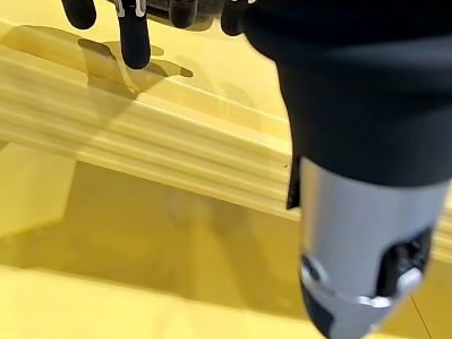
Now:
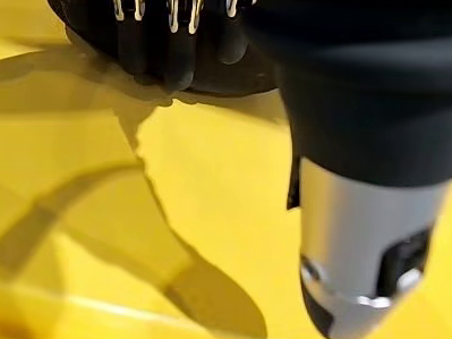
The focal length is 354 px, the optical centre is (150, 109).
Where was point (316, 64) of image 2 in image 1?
on the gripper
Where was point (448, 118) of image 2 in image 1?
on the gripper
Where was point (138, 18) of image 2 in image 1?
on the gripper
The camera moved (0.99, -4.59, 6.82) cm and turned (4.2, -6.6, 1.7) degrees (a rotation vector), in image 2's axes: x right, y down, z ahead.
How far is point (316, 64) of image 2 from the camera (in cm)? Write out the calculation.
Same point in image 1: it moves with the camera, so can't triangulate
Estimated depth ~ 5.6 cm
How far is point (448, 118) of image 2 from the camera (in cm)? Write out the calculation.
Same point in image 1: it moves with the camera, so can't triangulate
Estimated depth ~ 5.4 cm
